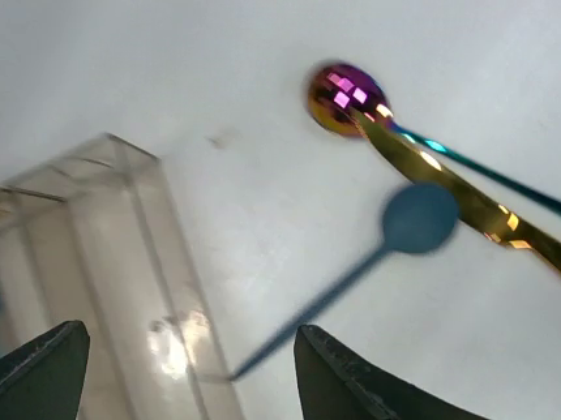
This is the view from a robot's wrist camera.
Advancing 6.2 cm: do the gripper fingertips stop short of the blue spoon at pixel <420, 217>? Yes
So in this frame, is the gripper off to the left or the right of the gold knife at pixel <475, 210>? Left
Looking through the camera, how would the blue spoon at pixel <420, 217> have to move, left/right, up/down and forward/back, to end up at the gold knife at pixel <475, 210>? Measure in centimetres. Right by 2.9 cm, up by 0.3 cm, back by 0.7 cm
